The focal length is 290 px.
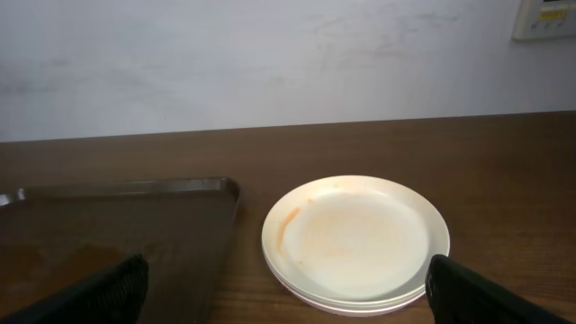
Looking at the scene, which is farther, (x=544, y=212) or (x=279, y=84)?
(x=279, y=84)

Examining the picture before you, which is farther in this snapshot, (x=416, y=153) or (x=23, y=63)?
(x=23, y=63)

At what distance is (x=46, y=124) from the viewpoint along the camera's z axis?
0.679 m

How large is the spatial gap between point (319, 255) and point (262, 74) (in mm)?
390

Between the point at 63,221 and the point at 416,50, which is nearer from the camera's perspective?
the point at 63,221

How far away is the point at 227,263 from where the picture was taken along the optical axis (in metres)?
0.314

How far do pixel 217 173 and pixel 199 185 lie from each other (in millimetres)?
50

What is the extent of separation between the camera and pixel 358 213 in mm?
349

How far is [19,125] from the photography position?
687 millimetres

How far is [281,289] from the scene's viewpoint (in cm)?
27.9

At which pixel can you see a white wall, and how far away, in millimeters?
[269, 62], 563 millimeters

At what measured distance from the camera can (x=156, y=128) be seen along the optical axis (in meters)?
0.658

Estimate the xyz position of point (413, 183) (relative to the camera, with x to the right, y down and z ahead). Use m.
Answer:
(0.178, 0.031, 0.405)

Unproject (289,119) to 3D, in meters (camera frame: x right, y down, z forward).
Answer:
(0.008, -0.088, 0.618)

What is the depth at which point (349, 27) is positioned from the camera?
519mm

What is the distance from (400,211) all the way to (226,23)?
1.447 feet

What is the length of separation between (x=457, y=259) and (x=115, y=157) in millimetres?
591

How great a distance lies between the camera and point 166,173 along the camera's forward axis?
49.8cm
